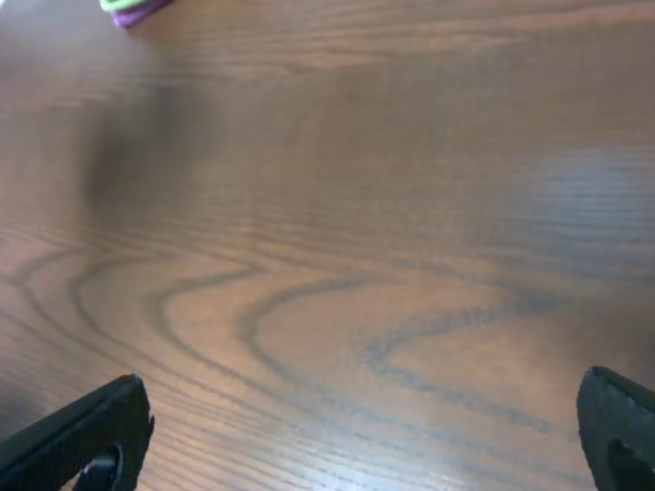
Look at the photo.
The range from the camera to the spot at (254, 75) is 16.2 in.
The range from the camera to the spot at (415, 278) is 10.3 in.
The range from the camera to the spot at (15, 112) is 24.7 in.
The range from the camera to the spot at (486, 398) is 8.7 in.
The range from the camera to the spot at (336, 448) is 9.7 in.
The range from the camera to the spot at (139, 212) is 16.2 in.
